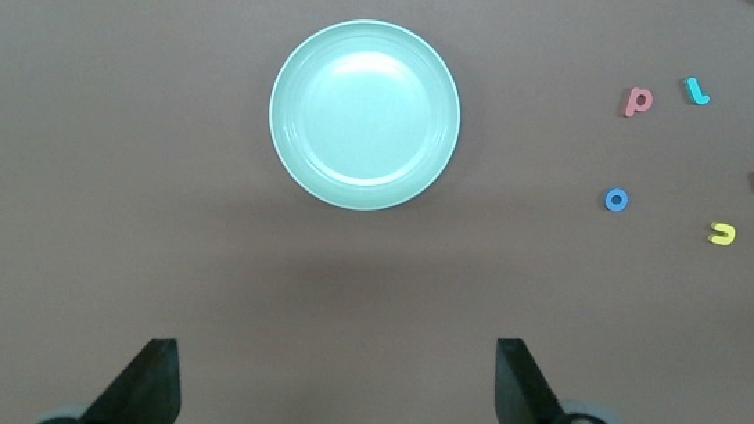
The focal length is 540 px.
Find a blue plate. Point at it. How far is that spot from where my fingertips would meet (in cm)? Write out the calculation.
Where the fingertips would meet: pixel (339, 350), depth: about 16.4 cm
Blue plate: pixel (363, 100), depth: about 57.3 cm
Forward = object depth - fingertip depth = 57.3 - 16.4 = 40.9 cm
Right of the fingertips: about 0.1 cm
Down from the fingertips: about -11.2 cm
Total distance = sqrt(forward^2 + right^2 + down^2) = sqrt(40.9^2 + 0.1^2 + (-11.2)^2) = 42.4 cm
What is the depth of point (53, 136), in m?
0.585
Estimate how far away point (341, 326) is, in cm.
61.1
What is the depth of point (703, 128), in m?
0.583
